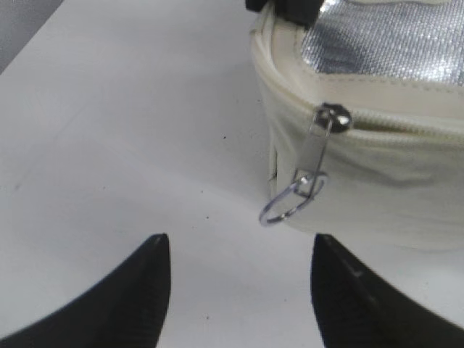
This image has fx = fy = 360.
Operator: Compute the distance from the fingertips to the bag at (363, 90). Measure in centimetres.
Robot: 7 centimetres.
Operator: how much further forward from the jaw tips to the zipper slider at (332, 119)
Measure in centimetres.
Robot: 1 centimetre.
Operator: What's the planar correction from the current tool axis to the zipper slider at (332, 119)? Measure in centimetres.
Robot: You'd move 3 centimetres to the right and 4 centimetres up.
